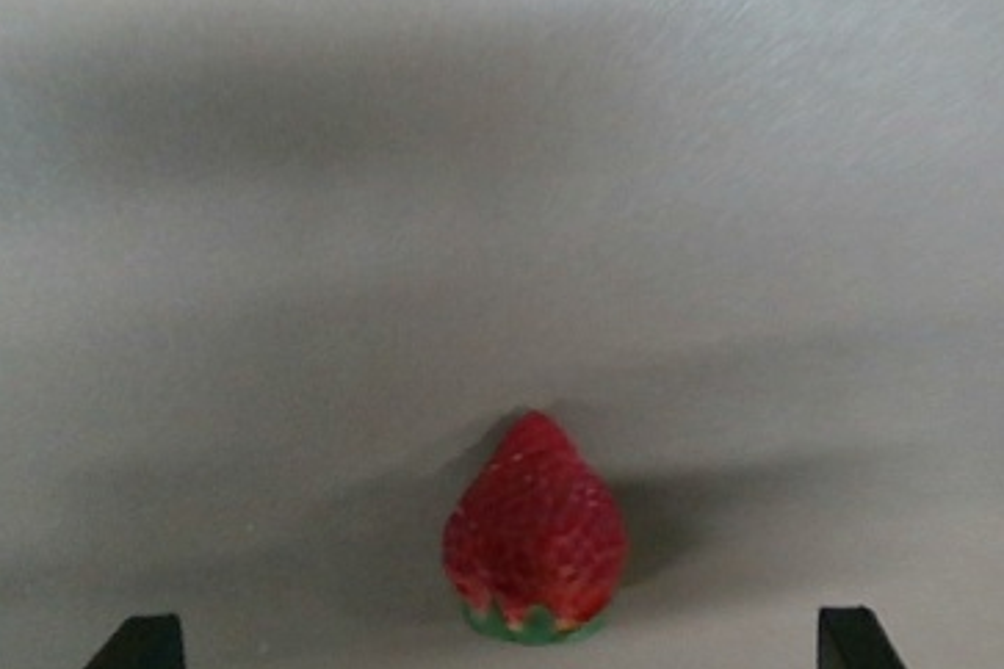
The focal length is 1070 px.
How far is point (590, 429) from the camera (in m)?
0.202
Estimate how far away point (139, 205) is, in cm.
19.0
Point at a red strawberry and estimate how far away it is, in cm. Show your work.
Location: (532, 534)
Edges: (478, 629), (591, 469)
Span in the image = sqrt((591 - 478)**2 + (629 - 469)**2) = 196 px
Physical span ~ 3.3 cm
Distance from the camera = focal length * physical span / span in the image = 1070 * 3.3 / 196 = 18.0 cm
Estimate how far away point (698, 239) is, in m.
0.196
